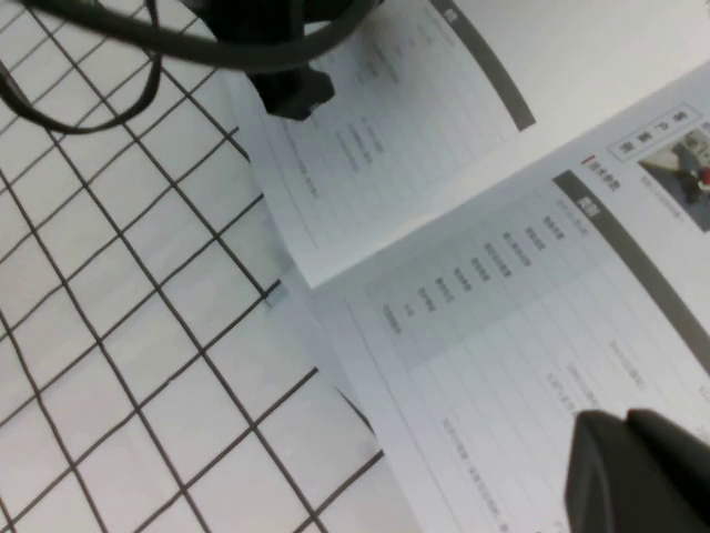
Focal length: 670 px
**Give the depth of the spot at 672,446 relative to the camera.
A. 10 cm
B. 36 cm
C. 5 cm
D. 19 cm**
A

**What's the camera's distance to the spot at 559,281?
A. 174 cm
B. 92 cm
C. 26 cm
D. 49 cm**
C

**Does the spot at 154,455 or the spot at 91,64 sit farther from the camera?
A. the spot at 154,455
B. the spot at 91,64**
B

